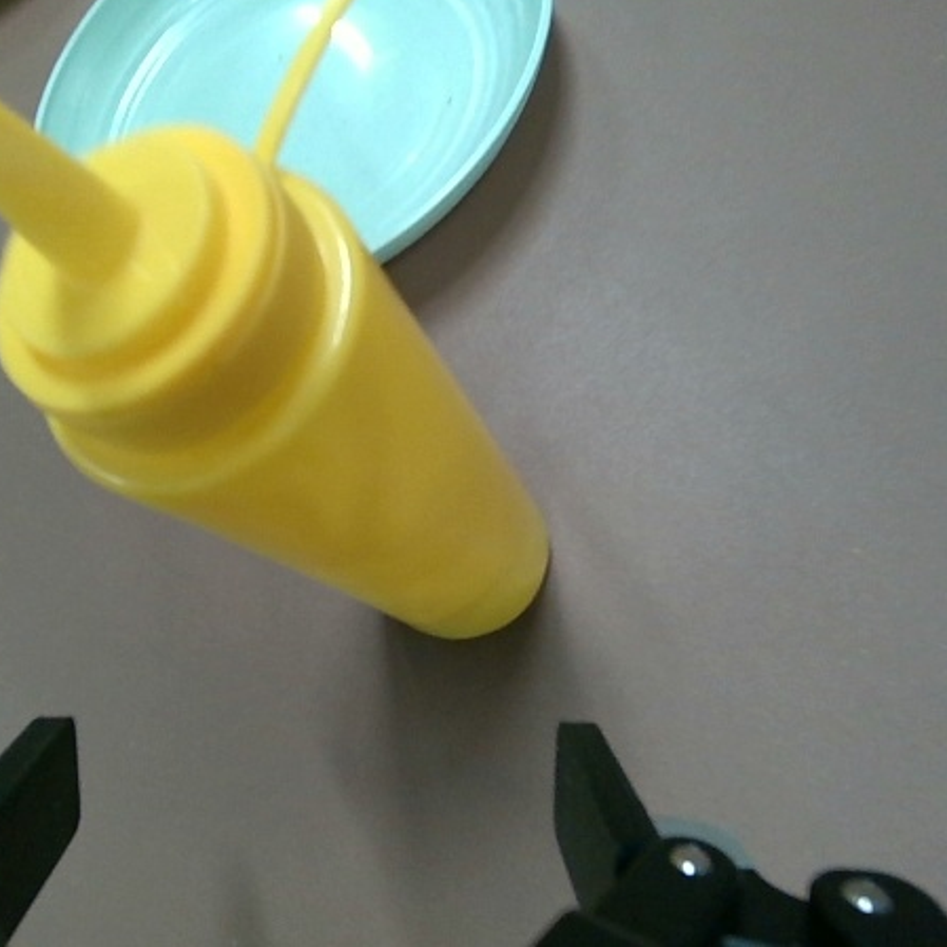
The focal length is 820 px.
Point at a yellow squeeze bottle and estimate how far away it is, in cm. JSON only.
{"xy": [211, 344], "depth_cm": 8.4}
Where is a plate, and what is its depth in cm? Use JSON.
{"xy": [427, 72], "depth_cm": 28.3}
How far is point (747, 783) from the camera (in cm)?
17.9
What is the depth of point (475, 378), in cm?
23.9
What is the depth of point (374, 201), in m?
0.269
